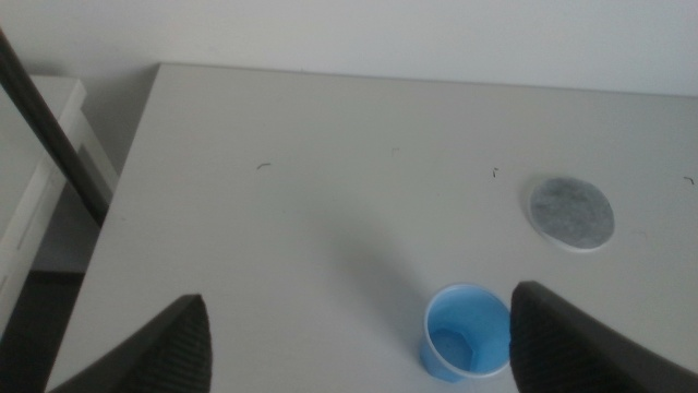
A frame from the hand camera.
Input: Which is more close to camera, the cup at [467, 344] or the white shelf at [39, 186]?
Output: The cup
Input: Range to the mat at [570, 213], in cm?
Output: 52.3 centimetres
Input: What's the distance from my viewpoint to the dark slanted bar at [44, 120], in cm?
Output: 40.4 centimetres
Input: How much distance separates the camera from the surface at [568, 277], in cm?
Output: 48.9 centimetres
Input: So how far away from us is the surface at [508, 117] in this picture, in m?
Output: 0.606 metres
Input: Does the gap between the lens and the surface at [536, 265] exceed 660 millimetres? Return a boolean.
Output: False
